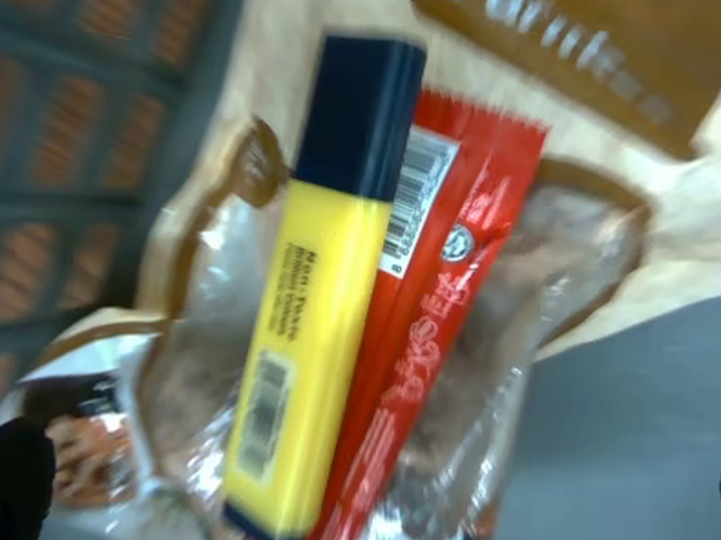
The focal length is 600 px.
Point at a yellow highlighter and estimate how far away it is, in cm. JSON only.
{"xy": [338, 203], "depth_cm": 12.5}
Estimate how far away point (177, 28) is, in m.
0.151
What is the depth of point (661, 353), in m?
0.156
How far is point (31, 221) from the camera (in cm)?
13.5
